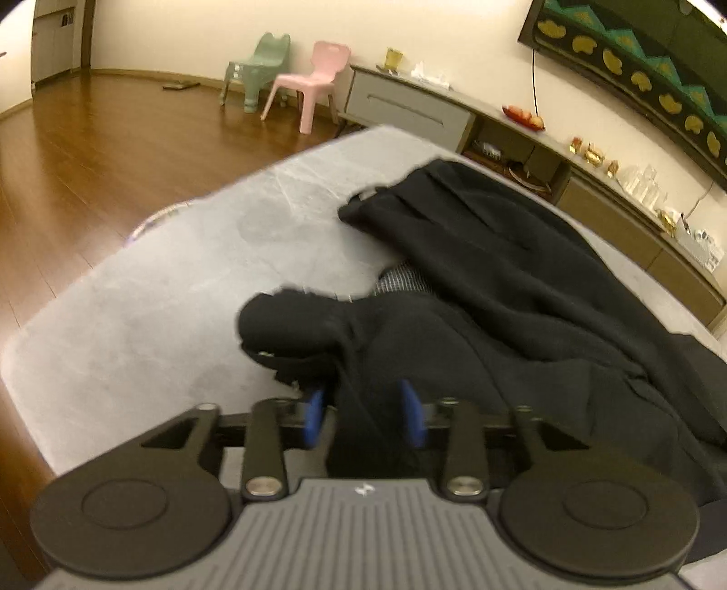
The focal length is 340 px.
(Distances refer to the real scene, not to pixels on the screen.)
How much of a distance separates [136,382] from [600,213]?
1687 millimetres

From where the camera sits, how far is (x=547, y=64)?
1.220m

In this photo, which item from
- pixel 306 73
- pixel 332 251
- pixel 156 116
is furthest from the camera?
pixel 306 73

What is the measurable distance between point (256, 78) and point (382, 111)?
36.57 inches

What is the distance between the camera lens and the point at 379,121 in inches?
61.69

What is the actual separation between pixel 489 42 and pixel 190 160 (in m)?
1.641

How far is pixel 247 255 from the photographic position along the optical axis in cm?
26.5

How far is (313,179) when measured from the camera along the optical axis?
0.368m

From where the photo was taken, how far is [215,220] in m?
0.281

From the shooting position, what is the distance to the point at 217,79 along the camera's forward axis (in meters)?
2.123

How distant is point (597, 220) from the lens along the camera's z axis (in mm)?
1256

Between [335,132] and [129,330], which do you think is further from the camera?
[335,132]

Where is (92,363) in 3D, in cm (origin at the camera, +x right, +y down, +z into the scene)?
(-17.4, 3.5, 16.3)

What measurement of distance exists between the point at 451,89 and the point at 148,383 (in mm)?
1966

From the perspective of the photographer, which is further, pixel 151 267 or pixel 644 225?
pixel 644 225

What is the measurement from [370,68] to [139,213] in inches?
51.95

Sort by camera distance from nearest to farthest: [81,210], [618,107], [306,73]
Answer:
[81,210] → [618,107] → [306,73]

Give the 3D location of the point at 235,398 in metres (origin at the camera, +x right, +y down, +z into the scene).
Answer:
(-0.077, 0.053, 0.187)

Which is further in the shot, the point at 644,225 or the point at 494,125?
the point at 494,125

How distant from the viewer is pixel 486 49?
1.333 metres

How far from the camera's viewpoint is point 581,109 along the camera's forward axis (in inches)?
50.21

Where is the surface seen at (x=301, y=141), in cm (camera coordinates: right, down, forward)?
(-33.0, -88.3, 160.9)

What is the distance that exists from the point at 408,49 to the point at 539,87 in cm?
77.9
